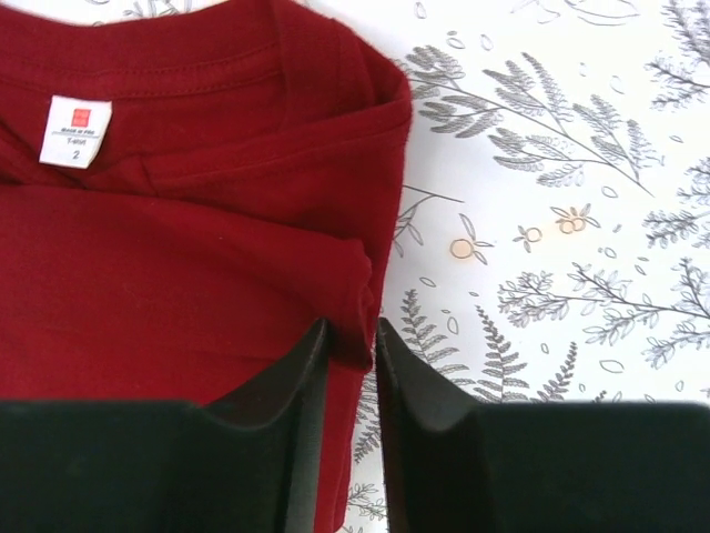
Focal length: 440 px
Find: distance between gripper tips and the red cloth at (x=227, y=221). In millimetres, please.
I estimate 57 mm.

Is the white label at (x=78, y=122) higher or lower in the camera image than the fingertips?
In the camera image, the white label at (x=78, y=122) appears higher than the fingertips.

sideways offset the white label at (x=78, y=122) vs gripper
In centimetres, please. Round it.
Roughly 10 cm to the left.

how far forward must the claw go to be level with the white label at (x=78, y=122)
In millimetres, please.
That'd be 62 mm.

